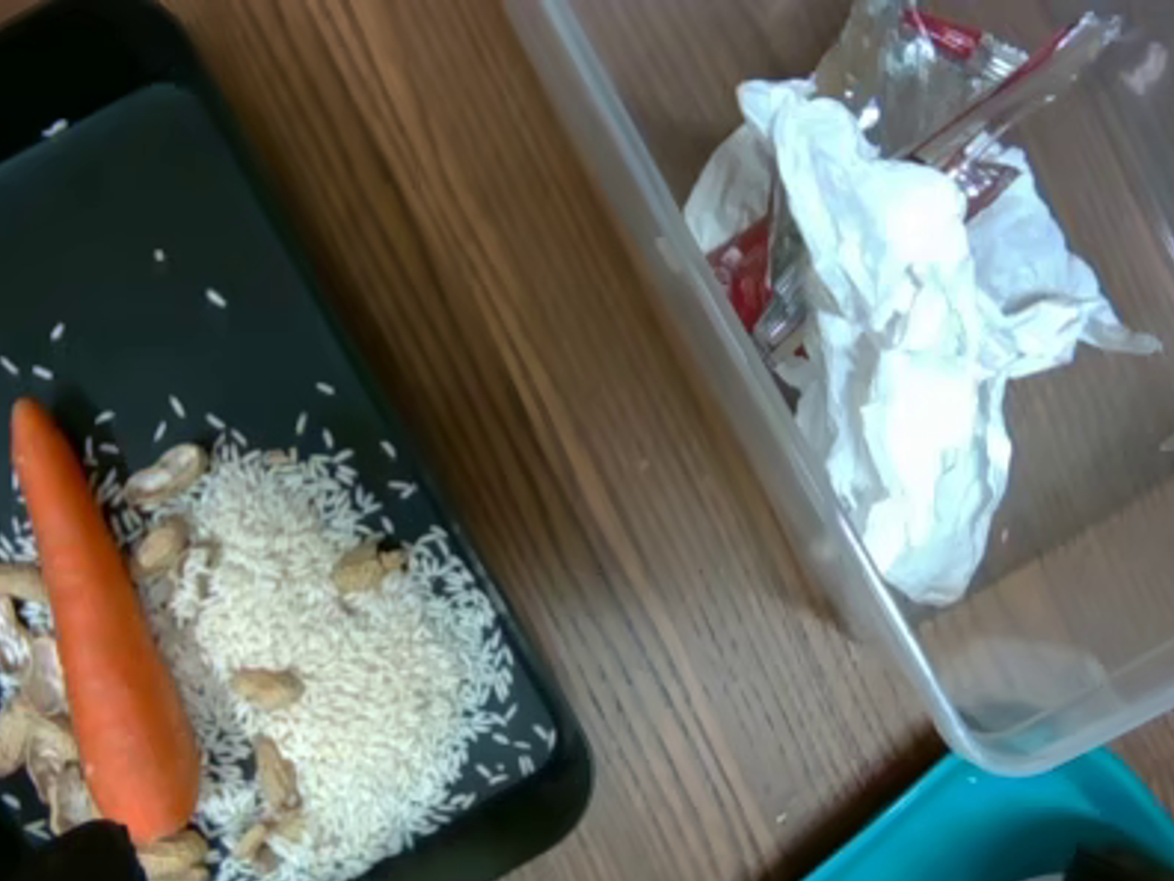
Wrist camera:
Measured along its longest side, the carrot is about 13.6 cm.
A straight line from the wrapper at (956, 72) to the carrot at (99, 621) would be 30.3 cm long.
